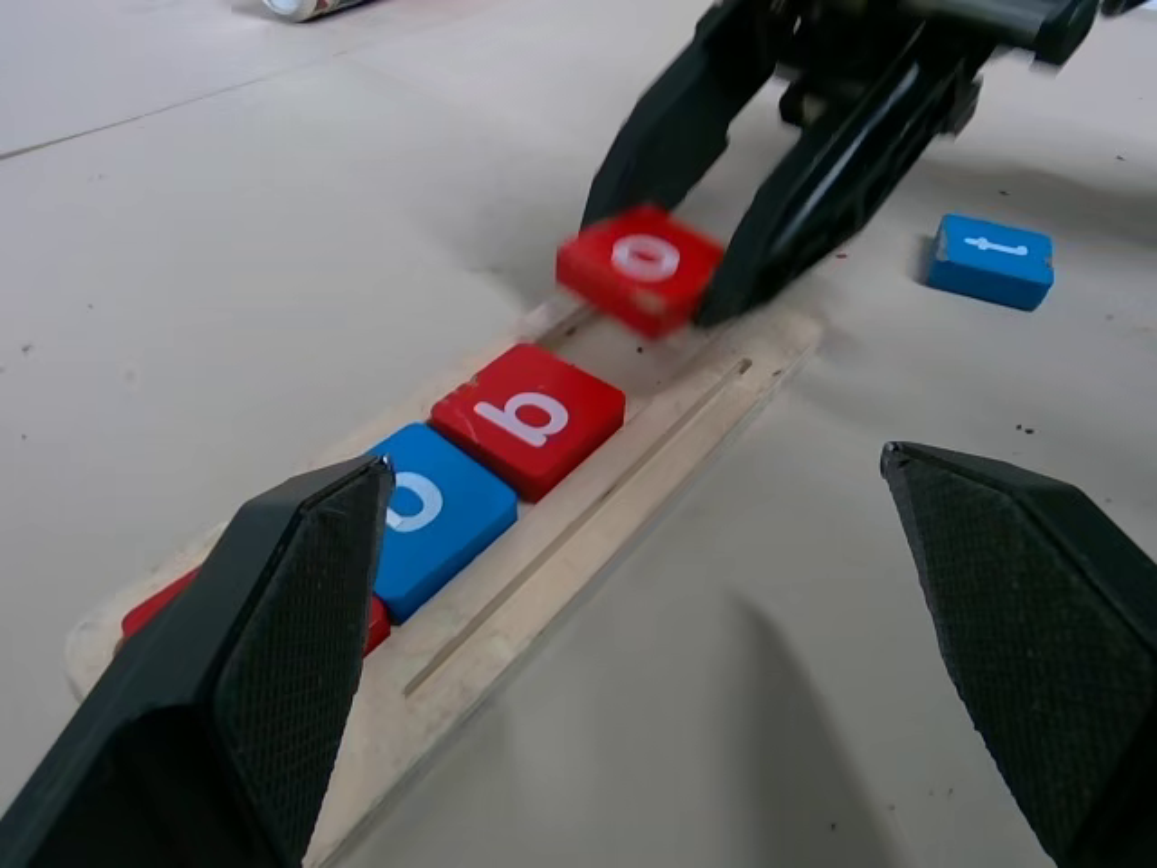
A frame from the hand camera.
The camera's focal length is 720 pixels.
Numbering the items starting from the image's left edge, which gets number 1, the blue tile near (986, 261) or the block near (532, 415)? the block
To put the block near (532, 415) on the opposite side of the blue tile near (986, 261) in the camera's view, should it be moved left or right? right
